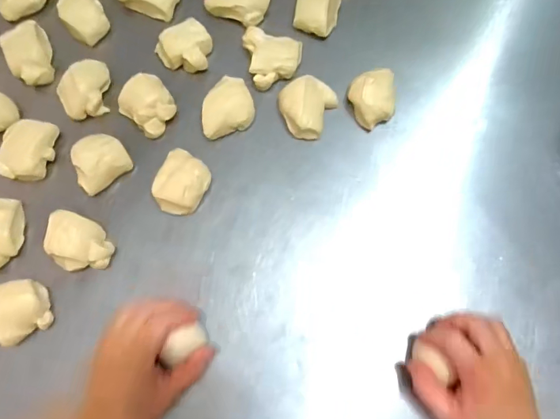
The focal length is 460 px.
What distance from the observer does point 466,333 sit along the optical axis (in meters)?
0.433

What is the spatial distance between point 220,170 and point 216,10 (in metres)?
0.203

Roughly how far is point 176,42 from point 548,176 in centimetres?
45.7

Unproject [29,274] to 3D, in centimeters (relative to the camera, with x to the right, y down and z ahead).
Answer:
(-27.3, 7.1, 50.2)

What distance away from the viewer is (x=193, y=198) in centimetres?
50.4

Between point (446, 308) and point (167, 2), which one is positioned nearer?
point (446, 308)

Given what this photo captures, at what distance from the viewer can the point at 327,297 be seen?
1.642 feet

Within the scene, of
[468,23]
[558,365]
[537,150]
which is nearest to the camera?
[558,365]

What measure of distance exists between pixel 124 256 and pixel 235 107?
8.10 inches

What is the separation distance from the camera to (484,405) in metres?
0.400

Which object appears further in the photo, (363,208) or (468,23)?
(468,23)

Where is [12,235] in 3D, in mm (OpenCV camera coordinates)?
(-286, 28, 494)

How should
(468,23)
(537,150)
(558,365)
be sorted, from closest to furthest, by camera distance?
1. (558,365)
2. (537,150)
3. (468,23)

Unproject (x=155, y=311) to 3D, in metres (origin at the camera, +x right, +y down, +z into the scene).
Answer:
(-0.119, 0.097, 0.442)

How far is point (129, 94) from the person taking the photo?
523 millimetres

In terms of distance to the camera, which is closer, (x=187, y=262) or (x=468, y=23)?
(x=187, y=262)

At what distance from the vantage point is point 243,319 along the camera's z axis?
19.10 inches

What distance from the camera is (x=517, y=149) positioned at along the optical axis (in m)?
0.548

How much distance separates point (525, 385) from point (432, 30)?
1.481ft

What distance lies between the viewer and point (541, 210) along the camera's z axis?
0.515 m

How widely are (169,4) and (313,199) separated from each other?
0.971ft

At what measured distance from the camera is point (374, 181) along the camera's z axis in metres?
0.532

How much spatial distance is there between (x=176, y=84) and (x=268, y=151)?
0.140 metres
